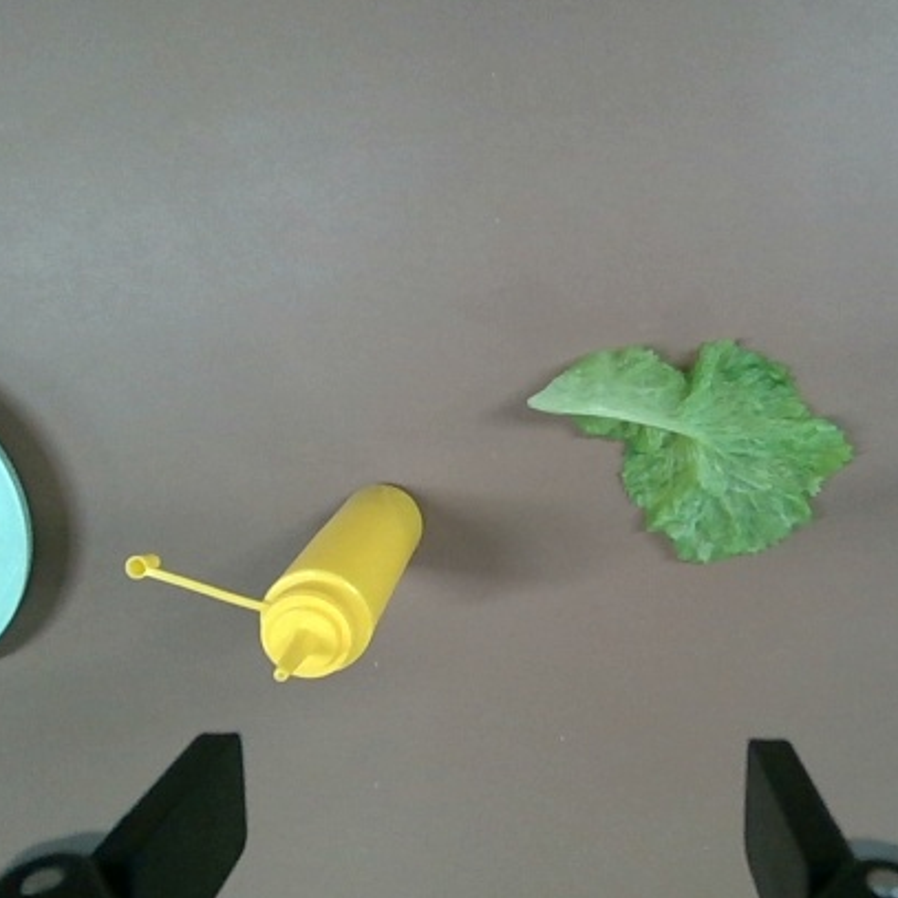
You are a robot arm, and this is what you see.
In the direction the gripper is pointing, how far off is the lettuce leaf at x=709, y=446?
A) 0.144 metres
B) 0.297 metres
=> B)
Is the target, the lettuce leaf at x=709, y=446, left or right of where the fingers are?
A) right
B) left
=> A)
